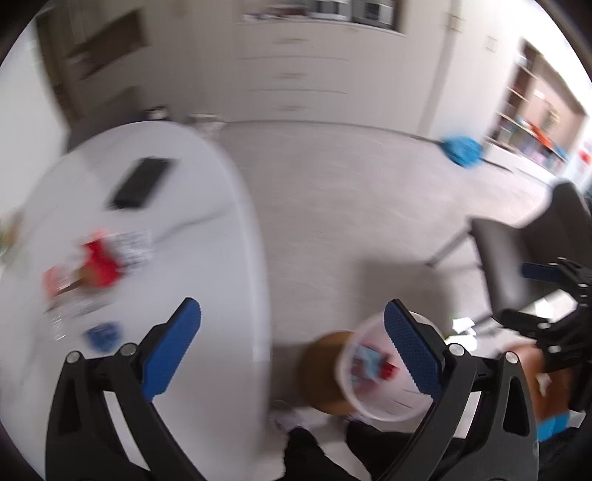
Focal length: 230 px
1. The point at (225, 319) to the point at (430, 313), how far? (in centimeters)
I get 106 cm.
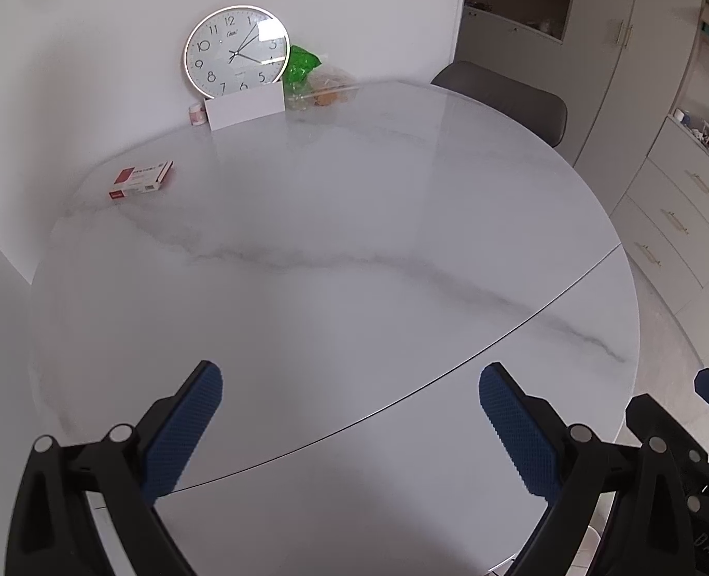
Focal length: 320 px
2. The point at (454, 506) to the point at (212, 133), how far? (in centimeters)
I get 82 cm.
